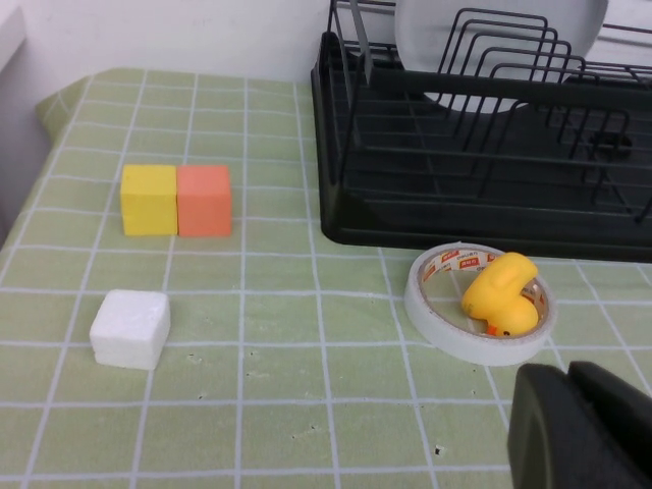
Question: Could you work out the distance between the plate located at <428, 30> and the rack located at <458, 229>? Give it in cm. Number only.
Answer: 25.2

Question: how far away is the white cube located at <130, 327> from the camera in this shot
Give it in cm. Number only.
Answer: 34.1

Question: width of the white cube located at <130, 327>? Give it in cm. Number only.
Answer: 4.4

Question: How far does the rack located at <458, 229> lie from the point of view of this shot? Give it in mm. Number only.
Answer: 464

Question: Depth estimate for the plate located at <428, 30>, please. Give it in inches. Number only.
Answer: 24.1

